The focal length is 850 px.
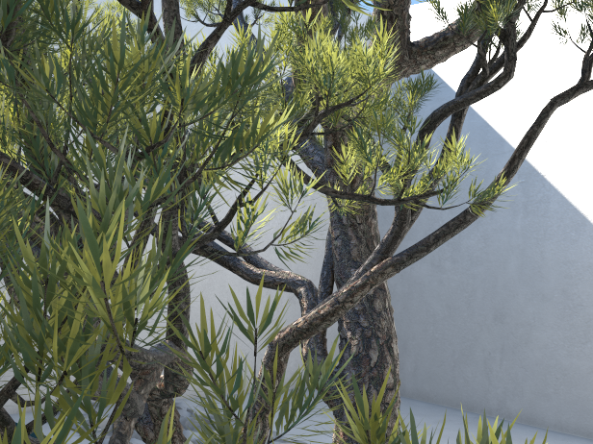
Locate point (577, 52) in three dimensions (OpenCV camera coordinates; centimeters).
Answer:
(167, -101, 516)

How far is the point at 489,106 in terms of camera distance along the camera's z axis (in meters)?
5.58

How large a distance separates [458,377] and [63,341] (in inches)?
218

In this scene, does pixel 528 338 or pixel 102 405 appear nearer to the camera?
pixel 102 405

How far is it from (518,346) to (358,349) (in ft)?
11.7

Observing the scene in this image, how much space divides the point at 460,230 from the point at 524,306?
3990 mm

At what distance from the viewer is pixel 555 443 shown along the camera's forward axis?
15.5 feet

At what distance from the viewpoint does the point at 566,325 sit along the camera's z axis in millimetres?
5073

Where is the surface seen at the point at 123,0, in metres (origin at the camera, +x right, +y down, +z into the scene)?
(-0.11, -0.14, 0.53)

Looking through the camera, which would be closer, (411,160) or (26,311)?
(26,311)

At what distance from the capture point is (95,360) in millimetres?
264

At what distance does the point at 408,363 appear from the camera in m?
5.90

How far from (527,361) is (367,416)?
5.17 m

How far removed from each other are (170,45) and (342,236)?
5.21 ft

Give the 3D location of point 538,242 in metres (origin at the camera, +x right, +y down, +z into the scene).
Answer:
(1.48, 0.13, 5.25)

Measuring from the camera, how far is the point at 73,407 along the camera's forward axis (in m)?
0.23

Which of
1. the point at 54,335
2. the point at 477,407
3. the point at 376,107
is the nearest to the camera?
the point at 54,335

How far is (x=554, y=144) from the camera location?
523cm

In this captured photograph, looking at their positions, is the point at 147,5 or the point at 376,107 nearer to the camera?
the point at 147,5

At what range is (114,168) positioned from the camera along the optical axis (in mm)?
345

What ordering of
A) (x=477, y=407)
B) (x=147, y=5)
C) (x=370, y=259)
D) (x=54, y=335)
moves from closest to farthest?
1. (x=54, y=335)
2. (x=147, y=5)
3. (x=370, y=259)
4. (x=477, y=407)

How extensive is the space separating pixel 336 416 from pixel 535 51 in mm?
3963

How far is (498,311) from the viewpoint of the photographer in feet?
17.8
